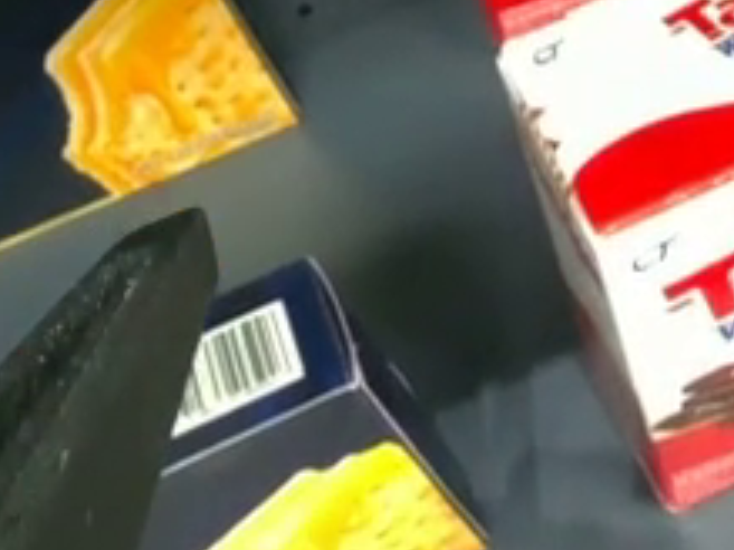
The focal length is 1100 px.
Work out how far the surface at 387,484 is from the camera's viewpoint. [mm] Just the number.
247
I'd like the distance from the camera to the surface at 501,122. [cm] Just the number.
37.7
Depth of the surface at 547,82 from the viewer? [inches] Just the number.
7.6
